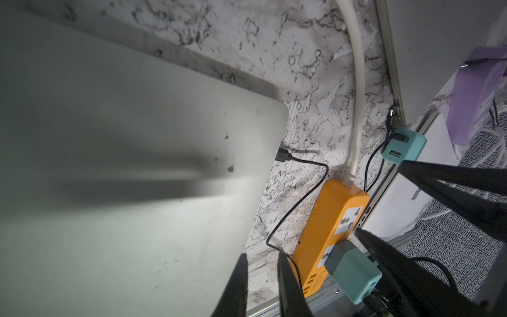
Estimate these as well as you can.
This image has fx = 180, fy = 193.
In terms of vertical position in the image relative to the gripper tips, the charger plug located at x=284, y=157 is further up.
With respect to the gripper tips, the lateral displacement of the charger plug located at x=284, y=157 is 2 centimetres to the right.
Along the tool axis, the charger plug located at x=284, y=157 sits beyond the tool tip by 6 centimetres.
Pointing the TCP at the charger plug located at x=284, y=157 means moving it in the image up.
